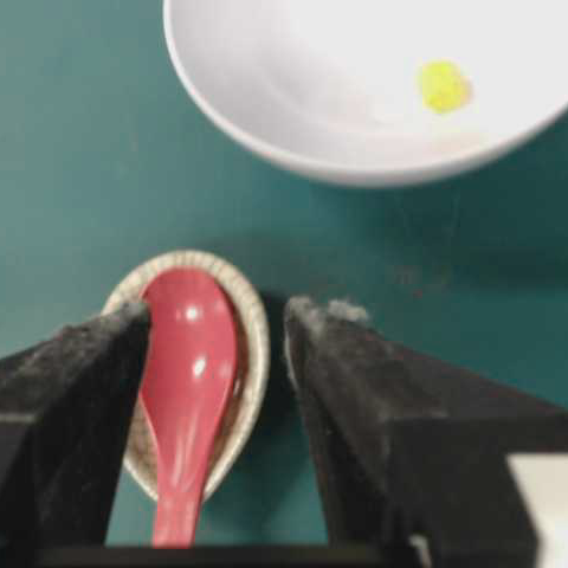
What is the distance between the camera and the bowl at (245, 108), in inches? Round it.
11
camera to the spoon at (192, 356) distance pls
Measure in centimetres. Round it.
26
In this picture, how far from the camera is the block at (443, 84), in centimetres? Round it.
29
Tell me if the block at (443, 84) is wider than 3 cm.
no
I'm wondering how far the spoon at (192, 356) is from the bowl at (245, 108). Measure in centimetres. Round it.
9
